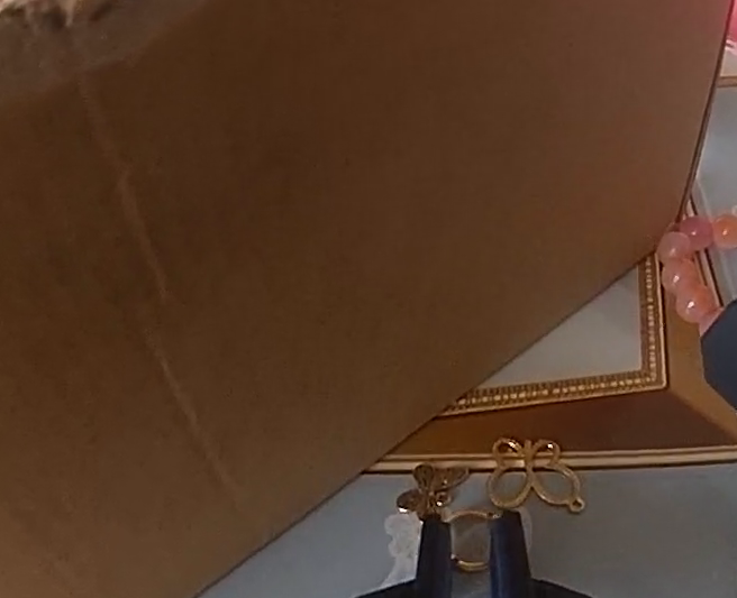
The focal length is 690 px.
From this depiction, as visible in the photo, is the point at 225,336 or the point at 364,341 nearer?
the point at 225,336

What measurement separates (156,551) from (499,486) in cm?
6.9

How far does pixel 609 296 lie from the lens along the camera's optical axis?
170 mm

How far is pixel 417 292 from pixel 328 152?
38mm

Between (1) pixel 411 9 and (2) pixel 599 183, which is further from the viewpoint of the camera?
(2) pixel 599 183

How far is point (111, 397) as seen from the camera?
8.5 cm

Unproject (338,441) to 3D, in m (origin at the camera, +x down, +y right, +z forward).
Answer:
(0.026, -0.006, 0.127)

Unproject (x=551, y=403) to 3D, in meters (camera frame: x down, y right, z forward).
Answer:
(0.023, 0.041, 0.149)

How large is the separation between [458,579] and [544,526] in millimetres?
21

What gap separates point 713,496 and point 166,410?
0.109 m

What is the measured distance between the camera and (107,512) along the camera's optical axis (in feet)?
0.312

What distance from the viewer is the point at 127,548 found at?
102 millimetres

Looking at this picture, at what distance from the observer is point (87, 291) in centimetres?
7.4

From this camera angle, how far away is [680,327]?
6.28 inches

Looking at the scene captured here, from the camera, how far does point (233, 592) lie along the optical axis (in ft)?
0.412

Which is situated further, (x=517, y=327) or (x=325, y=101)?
(x=517, y=327)

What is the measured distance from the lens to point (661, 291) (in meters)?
0.169

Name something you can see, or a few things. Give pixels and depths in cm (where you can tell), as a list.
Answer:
- small gold ring (472, 542)
- torn-edged cardboard box (144, 248): 7.7 cm
